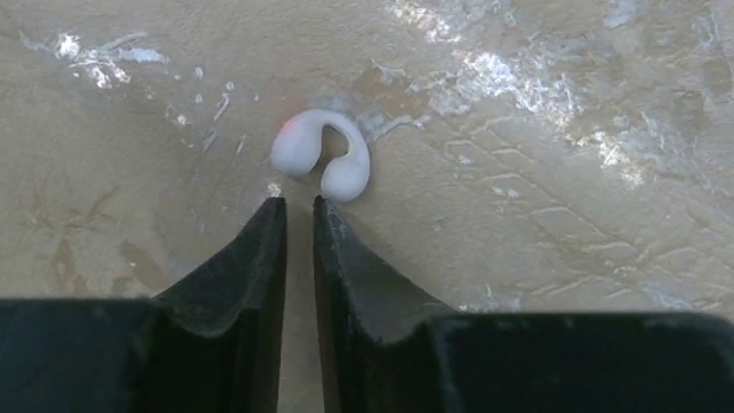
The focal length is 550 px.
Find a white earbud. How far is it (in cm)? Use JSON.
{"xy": [296, 149], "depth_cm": 15.3}
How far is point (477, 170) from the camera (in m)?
0.154
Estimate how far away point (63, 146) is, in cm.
16.8
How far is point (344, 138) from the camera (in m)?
0.158
